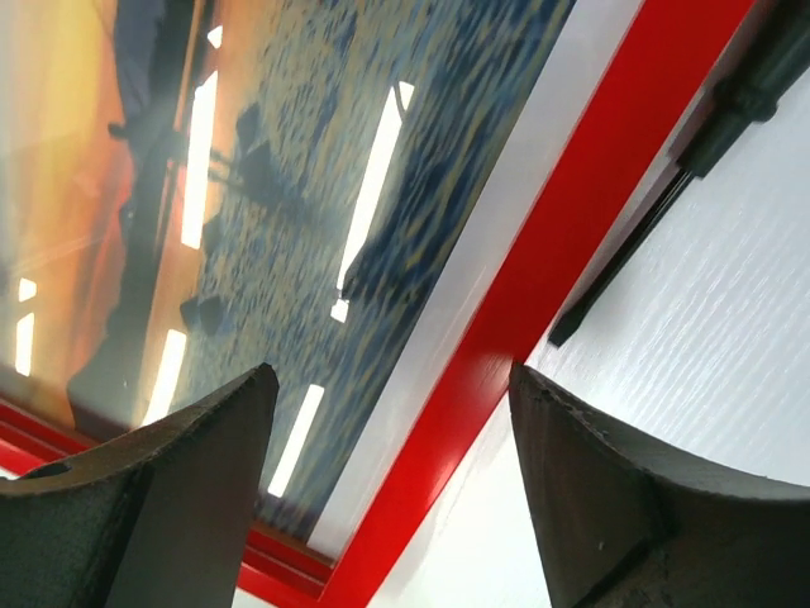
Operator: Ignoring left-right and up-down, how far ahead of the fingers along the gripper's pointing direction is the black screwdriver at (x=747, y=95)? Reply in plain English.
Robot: The fingertips would draw level with the black screwdriver at (x=747, y=95) after a forward move of 0.04 metres.
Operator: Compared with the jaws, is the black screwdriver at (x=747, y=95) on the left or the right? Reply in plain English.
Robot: To line up with the black screwdriver at (x=747, y=95), the gripper must shift right.
